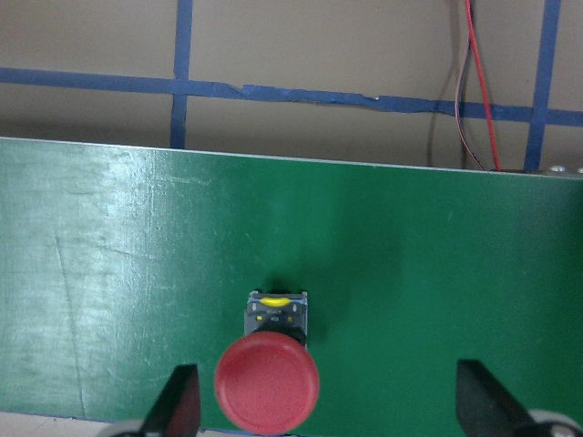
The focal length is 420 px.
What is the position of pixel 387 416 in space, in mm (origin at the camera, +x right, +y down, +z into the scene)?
(49, 108, 226)

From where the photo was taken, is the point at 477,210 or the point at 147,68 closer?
the point at 477,210

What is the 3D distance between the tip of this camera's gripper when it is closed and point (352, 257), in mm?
72

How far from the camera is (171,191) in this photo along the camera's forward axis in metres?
0.22

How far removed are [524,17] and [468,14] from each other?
0.04m

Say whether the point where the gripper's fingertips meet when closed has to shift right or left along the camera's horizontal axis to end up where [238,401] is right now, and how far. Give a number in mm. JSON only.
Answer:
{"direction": "left", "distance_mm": 33}

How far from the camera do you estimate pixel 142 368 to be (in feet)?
0.75

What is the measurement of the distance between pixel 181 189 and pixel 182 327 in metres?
0.07

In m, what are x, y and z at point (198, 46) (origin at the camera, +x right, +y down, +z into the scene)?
(-0.064, -0.110, 0.274)

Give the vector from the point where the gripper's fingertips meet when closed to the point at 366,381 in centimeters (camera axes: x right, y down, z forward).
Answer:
(2.6, 2.8, 6.5)

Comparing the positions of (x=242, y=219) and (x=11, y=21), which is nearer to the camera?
(x=242, y=219)

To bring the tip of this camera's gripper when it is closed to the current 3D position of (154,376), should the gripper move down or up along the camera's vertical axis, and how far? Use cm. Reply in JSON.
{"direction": "down", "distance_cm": 2.7}

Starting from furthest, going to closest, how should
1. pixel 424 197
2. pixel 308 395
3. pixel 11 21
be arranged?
pixel 11 21
pixel 424 197
pixel 308 395

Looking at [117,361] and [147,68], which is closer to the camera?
[117,361]

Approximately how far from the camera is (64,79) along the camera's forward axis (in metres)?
0.28

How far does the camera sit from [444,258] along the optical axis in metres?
0.22

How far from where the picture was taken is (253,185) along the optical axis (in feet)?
0.70

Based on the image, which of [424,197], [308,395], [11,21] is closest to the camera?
[308,395]

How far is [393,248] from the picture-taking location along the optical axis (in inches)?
8.52

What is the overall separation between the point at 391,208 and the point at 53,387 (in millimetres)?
206

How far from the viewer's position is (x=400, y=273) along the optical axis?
0.715 feet

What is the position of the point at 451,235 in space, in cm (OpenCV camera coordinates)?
(7.9, 1.0, 21.5)

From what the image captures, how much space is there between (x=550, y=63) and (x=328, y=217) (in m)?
0.18

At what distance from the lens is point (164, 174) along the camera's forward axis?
0.21 m

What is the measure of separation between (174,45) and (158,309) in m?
0.17

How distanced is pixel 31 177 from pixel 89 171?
31 mm

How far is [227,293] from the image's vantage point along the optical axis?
0.22 m
